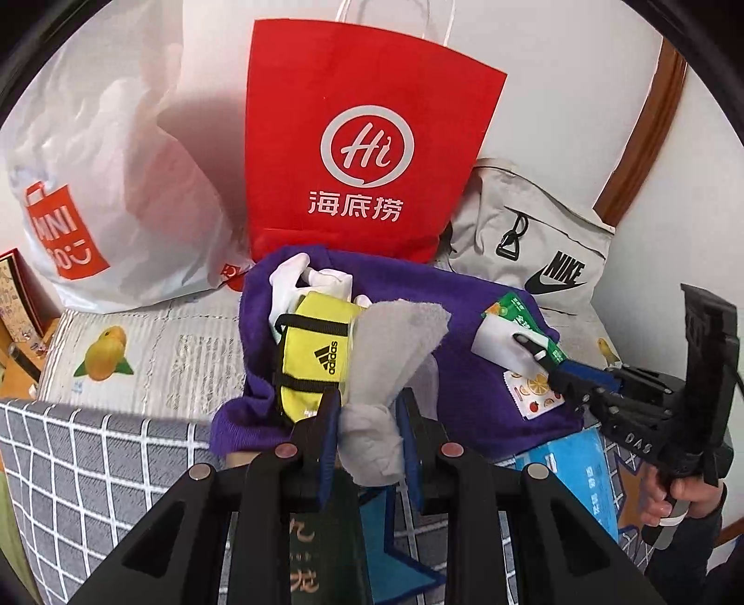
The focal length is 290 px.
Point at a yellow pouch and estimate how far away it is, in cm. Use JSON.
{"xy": [314, 345], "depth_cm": 21.8}
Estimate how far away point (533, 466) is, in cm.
6.5
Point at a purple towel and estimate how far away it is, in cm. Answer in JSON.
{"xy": [479, 414], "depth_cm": 25.8}
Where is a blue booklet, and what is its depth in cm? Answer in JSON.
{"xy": [574, 456], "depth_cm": 18.8}
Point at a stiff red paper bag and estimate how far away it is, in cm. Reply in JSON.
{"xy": [365, 124], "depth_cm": 20.5}
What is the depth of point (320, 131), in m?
0.205
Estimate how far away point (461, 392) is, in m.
0.269
